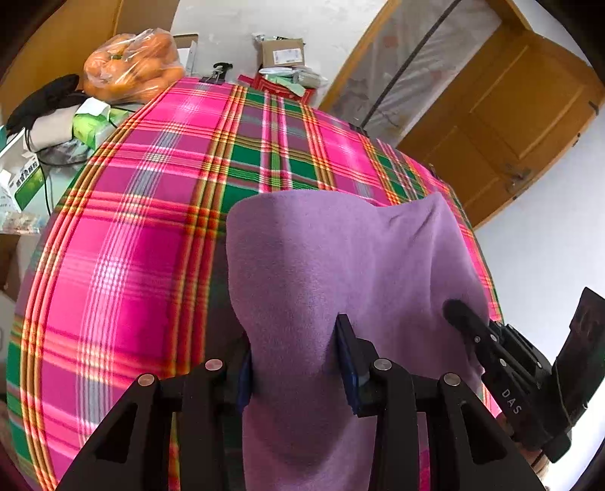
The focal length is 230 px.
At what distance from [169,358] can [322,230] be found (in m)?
0.135

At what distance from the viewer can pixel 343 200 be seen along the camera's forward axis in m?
0.151

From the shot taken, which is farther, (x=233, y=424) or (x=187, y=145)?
(x=187, y=145)

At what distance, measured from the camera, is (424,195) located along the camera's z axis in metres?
0.429

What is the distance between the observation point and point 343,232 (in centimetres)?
14.0

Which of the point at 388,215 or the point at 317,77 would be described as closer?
the point at 388,215

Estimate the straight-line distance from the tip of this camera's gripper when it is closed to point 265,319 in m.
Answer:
0.036

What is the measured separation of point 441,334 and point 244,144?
1.000ft

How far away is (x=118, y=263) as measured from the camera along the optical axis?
0.477 ft

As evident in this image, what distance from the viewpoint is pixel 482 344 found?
0.405 ft

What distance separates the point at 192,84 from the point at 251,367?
48.0cm

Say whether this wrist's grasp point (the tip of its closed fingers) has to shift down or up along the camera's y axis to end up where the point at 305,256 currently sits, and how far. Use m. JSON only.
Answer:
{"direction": "up", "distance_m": 0.036}

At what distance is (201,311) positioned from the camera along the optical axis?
161 millimetres

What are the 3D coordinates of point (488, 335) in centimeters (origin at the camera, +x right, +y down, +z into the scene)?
(13.7, 5.6, 12.4)

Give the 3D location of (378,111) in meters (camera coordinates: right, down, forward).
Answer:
(0.581, -1.116, 1.429)

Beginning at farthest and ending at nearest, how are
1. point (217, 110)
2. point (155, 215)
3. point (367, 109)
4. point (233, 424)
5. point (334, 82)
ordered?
point (367, 109)
point (334, 82)
point (217, 110)
point (155, 215)
point (233, 424)

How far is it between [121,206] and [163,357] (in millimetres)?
141

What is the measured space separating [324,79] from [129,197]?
3.682 feet

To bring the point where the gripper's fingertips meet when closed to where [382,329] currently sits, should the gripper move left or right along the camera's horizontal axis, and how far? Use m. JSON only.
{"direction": "right", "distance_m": 0.056}

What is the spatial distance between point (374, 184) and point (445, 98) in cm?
164.1

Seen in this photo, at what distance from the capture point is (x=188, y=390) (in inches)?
2.43

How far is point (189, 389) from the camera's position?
0.205 ft

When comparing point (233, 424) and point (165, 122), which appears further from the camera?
point (165, 122)

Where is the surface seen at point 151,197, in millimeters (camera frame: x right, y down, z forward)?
(-142, -59, 183)

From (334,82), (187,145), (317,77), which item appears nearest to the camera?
(187,145)

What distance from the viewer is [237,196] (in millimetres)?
225

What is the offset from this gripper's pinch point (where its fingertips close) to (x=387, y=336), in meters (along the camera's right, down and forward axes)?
(0.061, 0.019, 0.019)
